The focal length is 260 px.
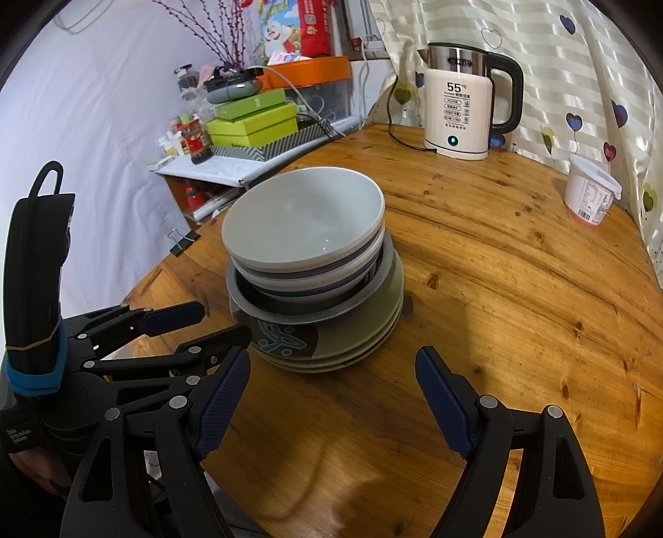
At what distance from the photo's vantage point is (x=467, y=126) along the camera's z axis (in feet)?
1.17

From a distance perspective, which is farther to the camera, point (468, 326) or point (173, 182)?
point (173, 182)

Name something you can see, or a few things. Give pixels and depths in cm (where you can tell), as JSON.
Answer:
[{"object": "dark grey-rimmed bowl", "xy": [290, 306], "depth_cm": 16.0}, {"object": "blue-striped bowl", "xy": [307, 277], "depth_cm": 13.9}, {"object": "white electric kettle", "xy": [460, 108], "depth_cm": 33.6}, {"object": "white tub", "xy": [591, 195]}, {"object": "cluttered shelf", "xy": [249, 133], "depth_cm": 47.9}, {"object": "white bowl", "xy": [303, 215], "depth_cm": 20.8}]

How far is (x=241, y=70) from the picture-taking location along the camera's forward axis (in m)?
0.44

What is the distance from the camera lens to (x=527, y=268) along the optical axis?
221 millimetres

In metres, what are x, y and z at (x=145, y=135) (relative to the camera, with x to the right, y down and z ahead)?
(-0.758, -0.597, 0.704)

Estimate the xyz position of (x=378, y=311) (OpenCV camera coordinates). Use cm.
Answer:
(3.4, 2.2, 18.1)

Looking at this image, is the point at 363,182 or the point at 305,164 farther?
the point at 305,164

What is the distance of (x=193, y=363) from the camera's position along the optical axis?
0.11m

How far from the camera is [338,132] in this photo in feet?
2.03

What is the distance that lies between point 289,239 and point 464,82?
0.42 meters

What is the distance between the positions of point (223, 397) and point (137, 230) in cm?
116.5

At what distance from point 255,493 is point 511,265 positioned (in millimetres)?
318

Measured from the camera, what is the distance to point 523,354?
0.17 metres

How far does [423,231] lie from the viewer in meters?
0.28

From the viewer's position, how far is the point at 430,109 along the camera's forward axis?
1.261 feet

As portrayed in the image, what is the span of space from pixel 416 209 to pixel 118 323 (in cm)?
33.6

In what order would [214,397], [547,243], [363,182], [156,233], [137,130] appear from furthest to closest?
[156,233] > [137,130] > [547,243] > [363,182] > [214,397]
